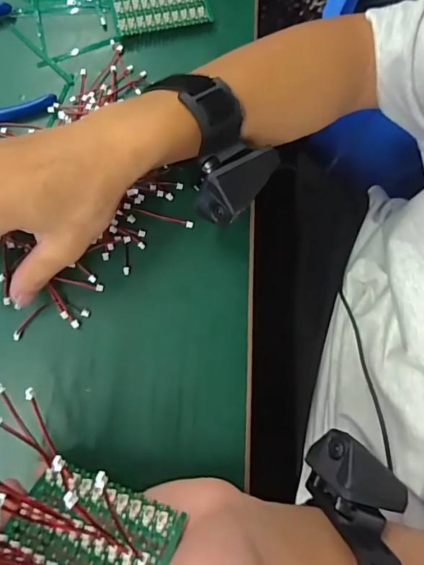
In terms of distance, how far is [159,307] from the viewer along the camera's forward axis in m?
0.288

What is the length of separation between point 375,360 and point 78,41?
1.234 feet

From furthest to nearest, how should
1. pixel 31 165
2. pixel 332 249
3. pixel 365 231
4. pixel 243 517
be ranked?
pixel 332 249
pixel 365 231
pixel 243 517
pixel 31 165

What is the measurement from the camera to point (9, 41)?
30.5 cm

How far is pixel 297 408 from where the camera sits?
485mm

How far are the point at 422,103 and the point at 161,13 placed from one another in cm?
21.8

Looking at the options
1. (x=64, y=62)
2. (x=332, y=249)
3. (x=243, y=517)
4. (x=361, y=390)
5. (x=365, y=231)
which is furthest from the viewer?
(x=332, y=249)

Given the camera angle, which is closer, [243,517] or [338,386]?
[243,517]

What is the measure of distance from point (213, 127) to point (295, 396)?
34.4cm

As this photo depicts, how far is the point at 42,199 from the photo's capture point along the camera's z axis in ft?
0.681

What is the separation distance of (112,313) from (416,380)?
25.6 centimetres

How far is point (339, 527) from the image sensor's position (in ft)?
0.880

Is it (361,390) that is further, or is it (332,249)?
(332,249)

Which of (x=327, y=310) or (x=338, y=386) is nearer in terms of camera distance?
(x=338, y=386)

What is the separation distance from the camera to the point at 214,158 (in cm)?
24.7

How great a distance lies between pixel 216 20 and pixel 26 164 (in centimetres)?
22.0

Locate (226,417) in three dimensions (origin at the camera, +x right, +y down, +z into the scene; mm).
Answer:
(7, 74, 270)

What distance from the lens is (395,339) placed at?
394 mm

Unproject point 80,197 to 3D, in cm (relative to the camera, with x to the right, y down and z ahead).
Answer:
(-7.2, -4.9, 21.5)

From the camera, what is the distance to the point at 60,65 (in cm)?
30.4

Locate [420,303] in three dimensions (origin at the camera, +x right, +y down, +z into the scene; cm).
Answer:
(16.8, 1.0, 35.3)

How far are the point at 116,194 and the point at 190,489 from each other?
16.7 centimetres

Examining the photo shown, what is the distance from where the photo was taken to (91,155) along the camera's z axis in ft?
0.695
